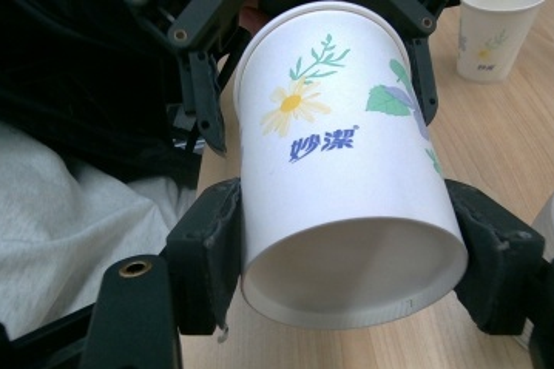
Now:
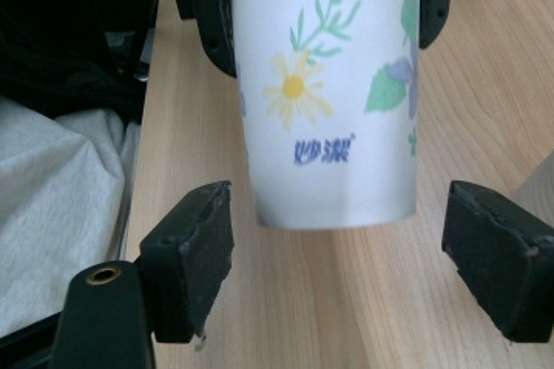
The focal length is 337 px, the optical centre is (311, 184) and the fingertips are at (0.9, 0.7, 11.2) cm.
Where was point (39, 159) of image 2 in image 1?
[121, 220]
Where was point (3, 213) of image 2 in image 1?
[92, 264]
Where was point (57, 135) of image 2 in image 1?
[132, 199]
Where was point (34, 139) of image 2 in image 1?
[114, 201]
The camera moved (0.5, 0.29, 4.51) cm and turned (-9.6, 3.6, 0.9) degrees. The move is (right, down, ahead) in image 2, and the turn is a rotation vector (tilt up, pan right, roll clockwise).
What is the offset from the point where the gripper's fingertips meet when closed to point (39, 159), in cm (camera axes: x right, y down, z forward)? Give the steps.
Same point in image 1: (121, 220)
Lens distortion: small
Without the rotation = (121, 220) rotated by (9.6, -3.6, -0.9) degrees = (93, 167)
Parallax in x = 93 - 39 = 54 px
Pixels from centre = 93 - 311 = -218 px
Depth = (focal length * move right - pixels from centre * move ahead) / parallax = (337 * 0.5 - (-218) * 4.51) / 54 = (168.5 - (-983.18)) / 54 = 1151.68 / 54 = 21.3 cm
Right of the camera ~ -17.4 cm
Down from the camera ~ -1.6 cm
Offset = (right, down, depth) - fingertips = (-17.4, -1.6, 21.3) - (0.9, 0.7, 11.2) = (-18.3, -2.3, 10.1) cm
Between the fingers? no
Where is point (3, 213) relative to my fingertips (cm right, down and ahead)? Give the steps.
Same point in image 1: (92, 264)
Lens distortion: small
Without the rotation = (92, 264) rotated by (9.6, -3.6, -0.9) degrees = (68, 212)
Parallax in x = 68 - 3 = 65 px
Pixels from centre = 68 - 311 = -243 px
Depth = (focal length * move right - pixels from centre * move ahead) / parallax = (337 * 0.5 - (-243) * 4.51) / 65 = (168.5 - (-1095.93)) / 65 = 1264.43 / 65 = 19.5 cm
Right of the camera ~ -18.0 cm
Down from the camera ~ 1.7 cm
Offset = (right, down, depth) - fingertips = (-18.0, 1.7, 19.5) - (0.9, 0.7, 11.2) = (-18.9, 1.0, 8.3) cm
Between the fingers? no
